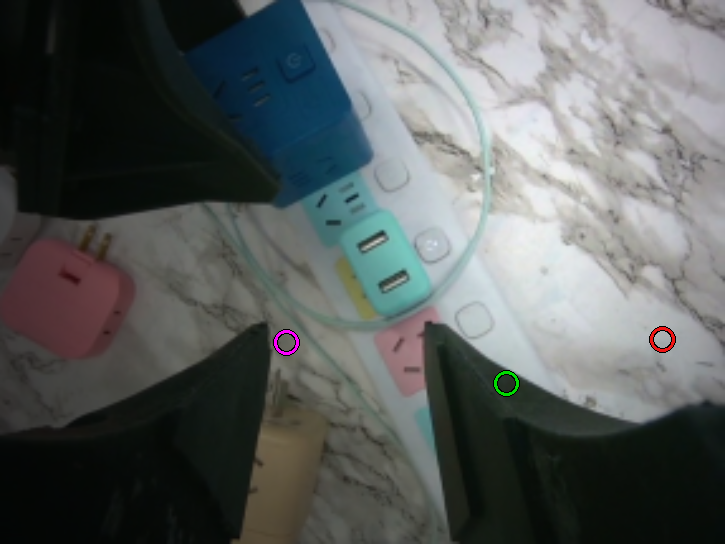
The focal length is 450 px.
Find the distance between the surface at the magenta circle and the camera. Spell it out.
twenty-five centimetres
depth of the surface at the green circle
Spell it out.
nine centimetres
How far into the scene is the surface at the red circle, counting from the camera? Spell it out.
twenty-four centimetres
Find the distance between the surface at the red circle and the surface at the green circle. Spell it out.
twenty centimetres
